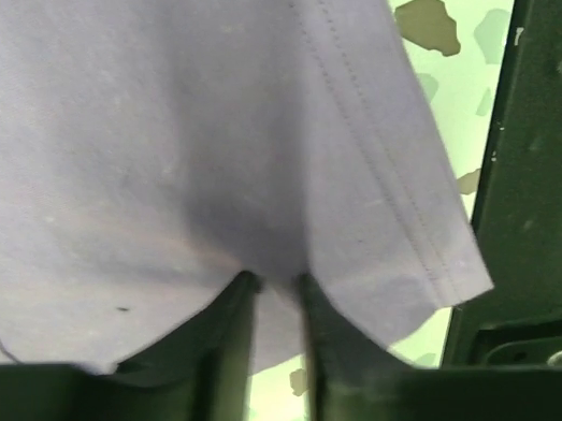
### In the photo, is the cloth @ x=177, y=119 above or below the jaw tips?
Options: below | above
above

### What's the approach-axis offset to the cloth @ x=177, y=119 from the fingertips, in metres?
0.014 m

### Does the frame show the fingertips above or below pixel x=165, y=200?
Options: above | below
below

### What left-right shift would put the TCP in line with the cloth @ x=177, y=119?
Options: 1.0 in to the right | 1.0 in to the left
1.0 in to the left

